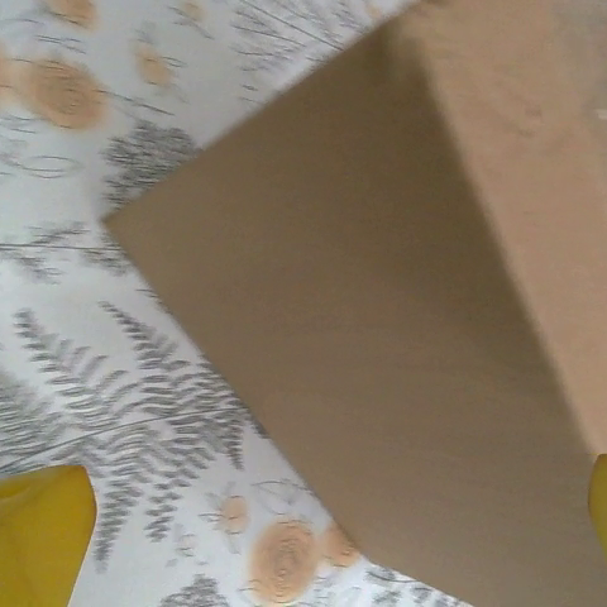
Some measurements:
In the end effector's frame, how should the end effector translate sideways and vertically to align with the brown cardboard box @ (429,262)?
0.8 in right, 1.4 in up

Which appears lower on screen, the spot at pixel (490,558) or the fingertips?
the spot at pixel (490,558)

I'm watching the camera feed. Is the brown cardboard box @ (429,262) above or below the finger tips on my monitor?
above

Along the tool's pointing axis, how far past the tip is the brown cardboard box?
1.1 in

